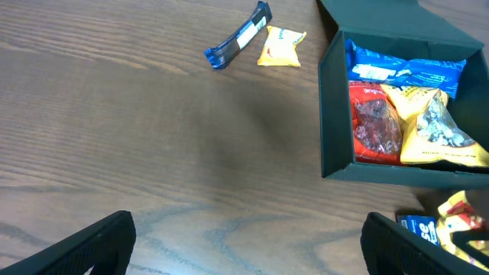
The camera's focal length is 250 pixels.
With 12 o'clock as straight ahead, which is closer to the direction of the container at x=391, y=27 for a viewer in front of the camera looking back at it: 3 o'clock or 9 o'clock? 9 o'clock
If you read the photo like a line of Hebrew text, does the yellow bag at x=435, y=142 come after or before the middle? before
